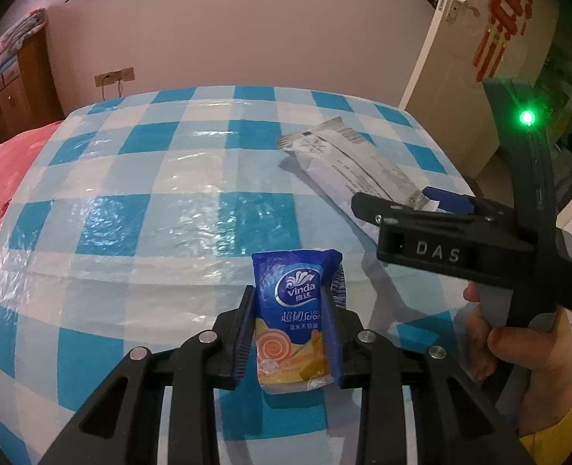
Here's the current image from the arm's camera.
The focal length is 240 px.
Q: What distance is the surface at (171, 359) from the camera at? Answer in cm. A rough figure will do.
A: 7
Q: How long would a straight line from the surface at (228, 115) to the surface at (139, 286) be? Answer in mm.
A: 206
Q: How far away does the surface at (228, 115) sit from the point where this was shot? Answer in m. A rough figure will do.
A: 0.24
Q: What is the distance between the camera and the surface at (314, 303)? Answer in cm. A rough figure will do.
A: 11
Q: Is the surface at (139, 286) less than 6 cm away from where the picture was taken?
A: No.
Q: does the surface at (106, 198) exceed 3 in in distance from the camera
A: Yes.
